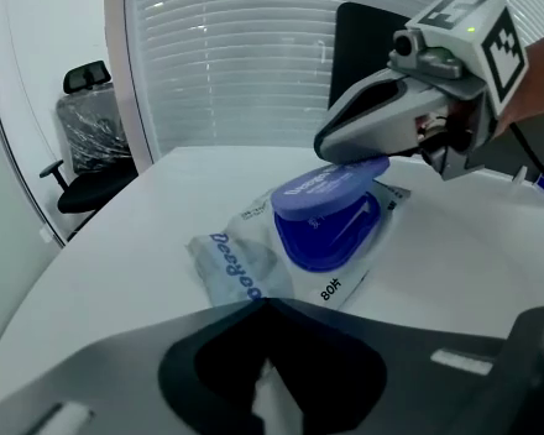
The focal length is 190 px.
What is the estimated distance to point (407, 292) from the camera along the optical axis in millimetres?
125

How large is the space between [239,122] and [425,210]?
1.131 feet

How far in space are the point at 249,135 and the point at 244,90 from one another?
8.6cm

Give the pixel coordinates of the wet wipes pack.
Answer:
[240, 267]

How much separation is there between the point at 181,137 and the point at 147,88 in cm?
13.1

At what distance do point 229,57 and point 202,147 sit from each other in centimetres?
18.1

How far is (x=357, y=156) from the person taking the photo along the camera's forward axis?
135mm

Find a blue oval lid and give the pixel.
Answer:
[324,194]

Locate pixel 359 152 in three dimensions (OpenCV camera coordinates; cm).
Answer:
(6.8, -5.0, 13.2)

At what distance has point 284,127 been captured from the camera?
336mm

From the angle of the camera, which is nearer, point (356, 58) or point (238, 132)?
point (356, 58)

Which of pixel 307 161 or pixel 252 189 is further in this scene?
pixel 307 161

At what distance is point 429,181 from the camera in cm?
25.9

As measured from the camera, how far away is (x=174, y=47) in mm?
246

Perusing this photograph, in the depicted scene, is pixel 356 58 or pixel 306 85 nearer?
pixel 356 58

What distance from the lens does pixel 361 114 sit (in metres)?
0.124

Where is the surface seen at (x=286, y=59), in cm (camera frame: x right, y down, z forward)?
(2.6, -27.1, 26.0)

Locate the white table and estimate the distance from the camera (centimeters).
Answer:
[119,262], 13.3 centimeters

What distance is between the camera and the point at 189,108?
1.057 ft

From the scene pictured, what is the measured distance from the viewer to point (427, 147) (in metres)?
0.118
